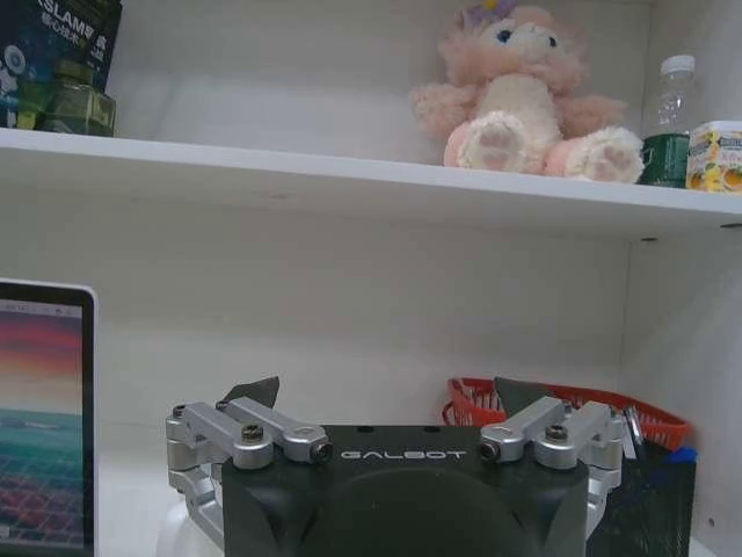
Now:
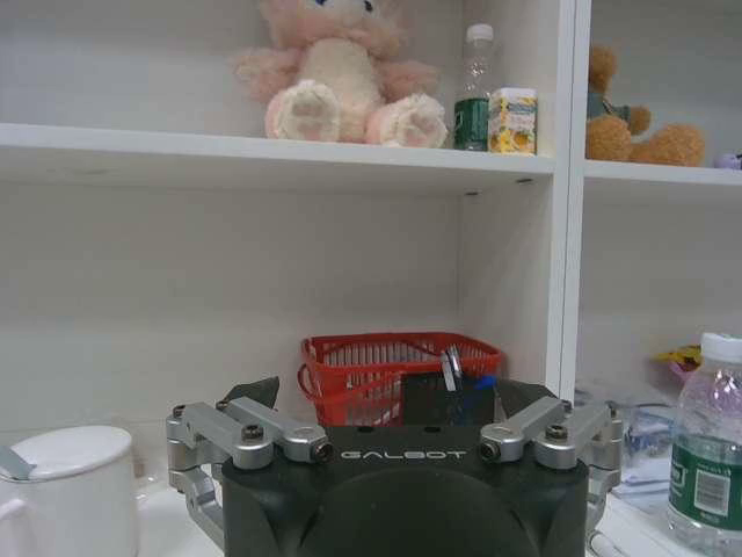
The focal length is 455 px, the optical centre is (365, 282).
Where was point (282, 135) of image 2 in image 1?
[465, 165]
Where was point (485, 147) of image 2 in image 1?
[682, 187]
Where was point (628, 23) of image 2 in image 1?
out of view
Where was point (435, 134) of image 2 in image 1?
[630, 169]
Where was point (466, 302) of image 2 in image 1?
[635, 360]
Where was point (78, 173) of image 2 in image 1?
[263, 196]
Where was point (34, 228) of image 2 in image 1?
[214, 244]
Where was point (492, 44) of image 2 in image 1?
[692, 77]
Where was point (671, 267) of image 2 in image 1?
out of view
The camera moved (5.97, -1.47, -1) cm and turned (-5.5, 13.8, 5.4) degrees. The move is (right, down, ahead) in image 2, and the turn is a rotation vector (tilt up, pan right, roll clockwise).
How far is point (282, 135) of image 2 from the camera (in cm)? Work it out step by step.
Same point in image 1: (465, 165)
Lens distortion: small
With the camera's turn undone = (465, 165) rotated by (5.5, -13.8, -5.4) degrees = (342, 116)
Parallax in x = 342 - 282 = 60 px
Pixels from centre = 342 - 365 = -23 px
Depth = (focal length · move right - pixels from centre · move ahead) / parallax = (455 · 5.97 - (-23) · (-1)) / 60 = (2716.35 - 23) / 60 = 2693.35 / 60 = 44.9 cm
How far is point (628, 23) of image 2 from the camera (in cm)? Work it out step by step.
Same point in image 1: out of view, so can't triangulate
Depth by eye ≈ 75.3 cm
